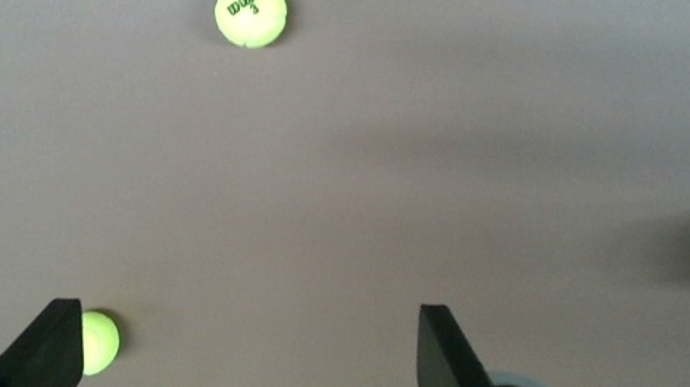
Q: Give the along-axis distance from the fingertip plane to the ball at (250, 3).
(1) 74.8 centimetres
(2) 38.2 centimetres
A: (2)
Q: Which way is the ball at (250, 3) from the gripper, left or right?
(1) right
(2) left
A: (2)
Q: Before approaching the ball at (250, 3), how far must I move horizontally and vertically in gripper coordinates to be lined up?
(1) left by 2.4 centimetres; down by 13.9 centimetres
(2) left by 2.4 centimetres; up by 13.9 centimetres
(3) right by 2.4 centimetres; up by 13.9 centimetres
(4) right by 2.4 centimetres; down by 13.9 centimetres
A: (2)
